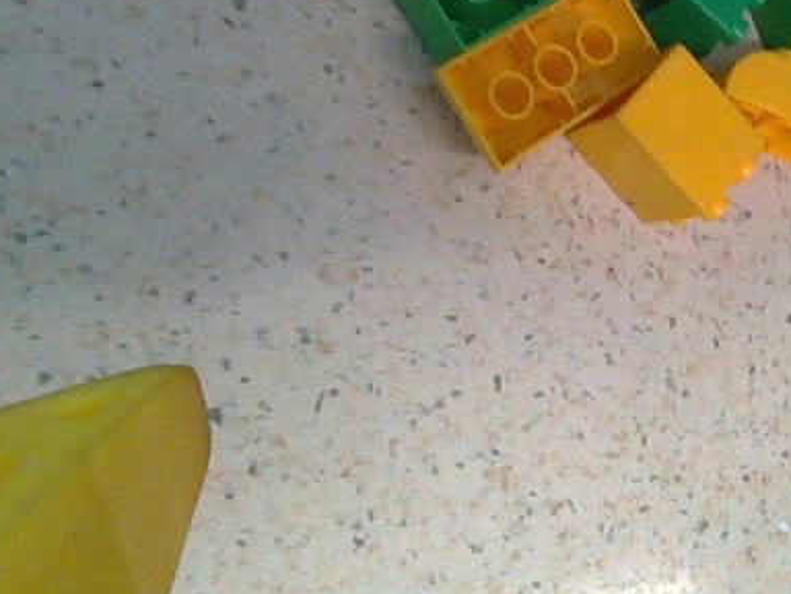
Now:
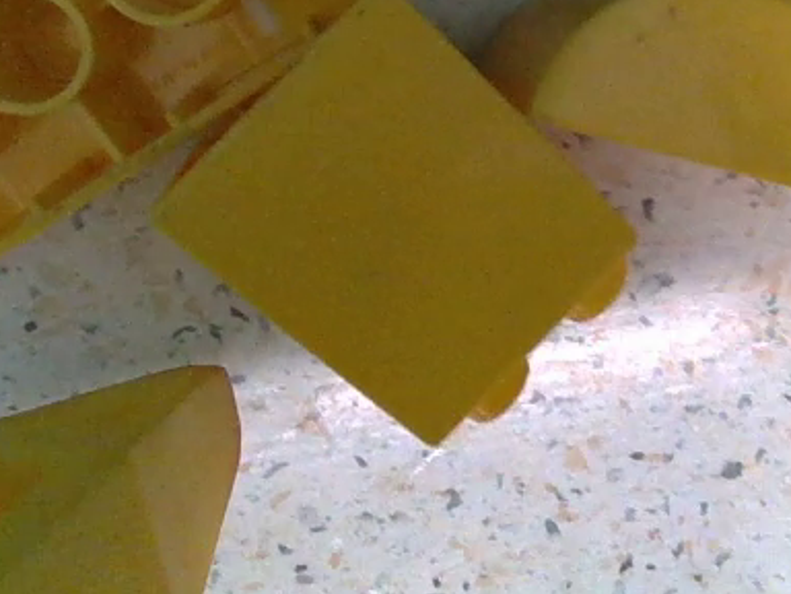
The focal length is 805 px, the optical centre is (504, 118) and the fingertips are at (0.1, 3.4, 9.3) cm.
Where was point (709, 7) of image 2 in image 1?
[773, 61]
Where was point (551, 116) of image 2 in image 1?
[732, 93]
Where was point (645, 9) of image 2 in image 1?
[755, 60]
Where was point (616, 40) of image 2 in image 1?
[747, 69]
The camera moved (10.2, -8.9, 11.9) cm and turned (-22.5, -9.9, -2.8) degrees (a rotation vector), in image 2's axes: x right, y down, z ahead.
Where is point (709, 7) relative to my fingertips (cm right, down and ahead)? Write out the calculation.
Same point in image 1: (773, 61)
Lens distortion: small
Without the rotation = (773, 61) rotated by (22.5, 9.9, 2.8) degrees = (996, -285)
Disparity in y = -285 - 7 = -292 px
Pixels from centre = -285 - 118 = -403 px
Depth = (focal length × move down - pixels from centre × move ahead) / disparity = (805 × (-8.9) - (-403) × 11.9) / (-292) = (-7164.5 - (-4795.7)) / (-292) = -2368.8 / (-292) = 8.1 cm
Right of the camera = (x - centre x) × depth / focal length = (709 - 504) × 8.1 / 805 = 2.1 cm
Down from the camera = (y - centre y) × depth / focal length = (7 - 118) × 8.1 / 805 = -1.1 cm
Offset = (right, down, depth) - fingertips = (2.1, -1.1, 8.1) - (0.1, 3.4, 9.3) = (2.0, -4.5, -1.2) cm
If I closed now, would that point be between the fingertips? no
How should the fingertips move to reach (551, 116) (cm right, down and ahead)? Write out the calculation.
Same point in image 1: (732, 93)
Lens distortion: small
Without the rotation = (732, 93) rotated by (22.5, 9.9, 2.8) degrees = (935, -243)
Disparity in x = 935 - 551 = 384 px
Pixels from centre = 935 - 504 = 431 px
Depth = (focal length × move right - pixels from centre × move ahead) / disparity = (805 × 10.2 - 431 × 11.9) / 384 = (8211 - 5128.9) / 384 = 3082.1 / 384 = 8.0 cm
Right of the camera = (x - centre x) × depth / focal length = (551 - 504) × 8.0 / 805 = 0.5 cm
Down from the camera = (y - centre y) × depth / focal length = (116 - 118) × 8.0 / 805 = 0.0 cm
Offset = (right, down, depth) - fingertips = (0.5, 0.0, 8.0) - (0.1, 3.4, 9.3) = (0.4, -3.4, -1.3) cm
If I closed now, would that point be between the fingertips? no
